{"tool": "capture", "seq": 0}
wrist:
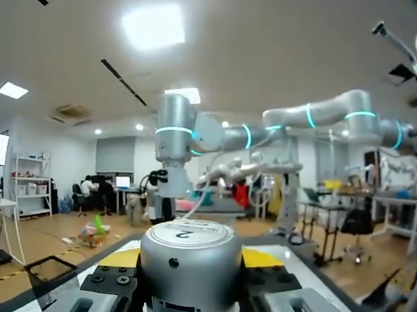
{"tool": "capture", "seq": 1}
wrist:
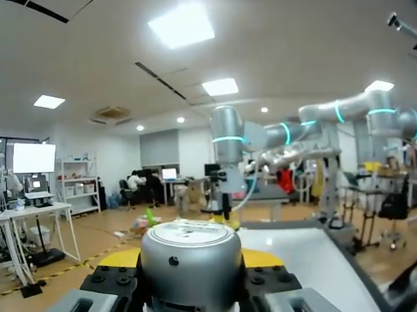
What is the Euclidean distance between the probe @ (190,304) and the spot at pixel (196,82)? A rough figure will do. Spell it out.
Eleven feet
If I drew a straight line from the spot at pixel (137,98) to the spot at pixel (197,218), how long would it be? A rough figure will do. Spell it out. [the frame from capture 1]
Nine feet
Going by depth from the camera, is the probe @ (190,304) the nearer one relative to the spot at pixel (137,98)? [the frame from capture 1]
Yep
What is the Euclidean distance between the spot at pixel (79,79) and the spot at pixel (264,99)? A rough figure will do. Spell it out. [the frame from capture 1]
Twelve feet
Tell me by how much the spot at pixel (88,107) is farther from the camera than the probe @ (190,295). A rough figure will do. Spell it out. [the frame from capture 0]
Ten feet
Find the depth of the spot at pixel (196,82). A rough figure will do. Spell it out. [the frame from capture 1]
Ten feet
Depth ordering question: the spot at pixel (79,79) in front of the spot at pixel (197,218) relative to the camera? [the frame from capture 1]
Yep
